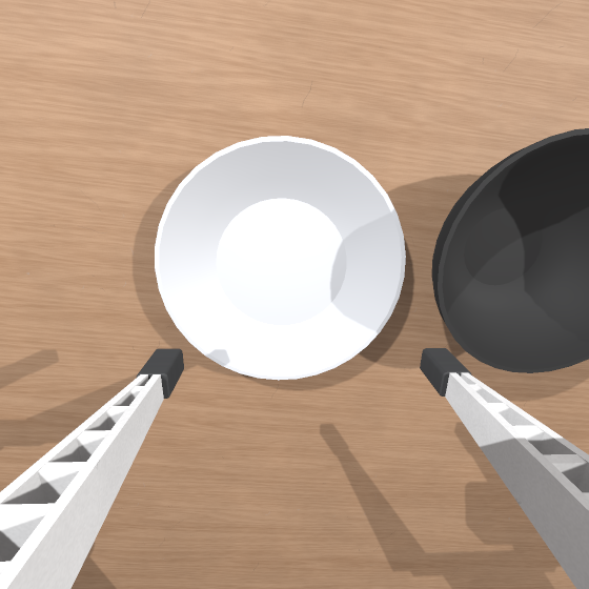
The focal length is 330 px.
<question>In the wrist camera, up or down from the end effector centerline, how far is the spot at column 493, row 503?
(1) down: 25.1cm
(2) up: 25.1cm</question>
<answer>1</answer>
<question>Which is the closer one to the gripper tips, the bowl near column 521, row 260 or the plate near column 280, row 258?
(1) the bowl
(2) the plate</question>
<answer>2</answer>
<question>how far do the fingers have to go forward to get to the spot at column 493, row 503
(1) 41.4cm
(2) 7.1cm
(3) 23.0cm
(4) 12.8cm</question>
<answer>4</answer>
